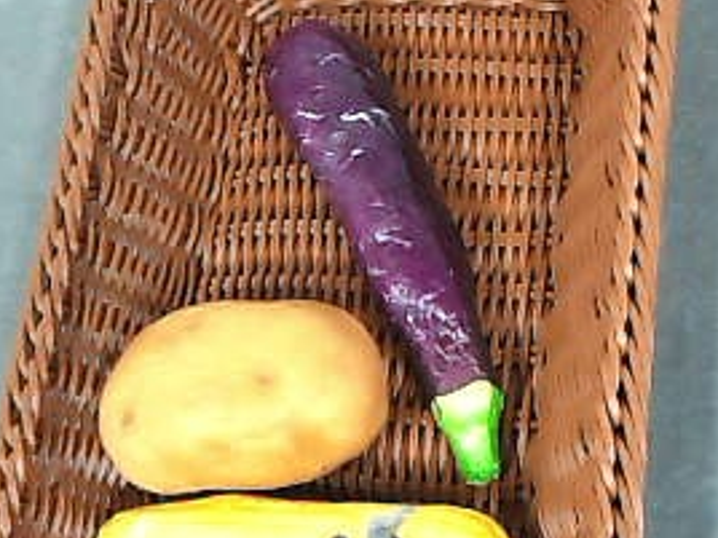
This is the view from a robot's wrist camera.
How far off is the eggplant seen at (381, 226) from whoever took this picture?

About 38.5 centimeters.

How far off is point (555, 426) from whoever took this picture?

About 37.2 centimeters.

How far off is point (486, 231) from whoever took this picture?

About 42.5 centimeters.

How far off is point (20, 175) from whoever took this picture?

About 47.9 centimeters.

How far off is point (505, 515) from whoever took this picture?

About 38.9 centimeters.

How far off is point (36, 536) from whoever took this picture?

About 37.1 centimeters.

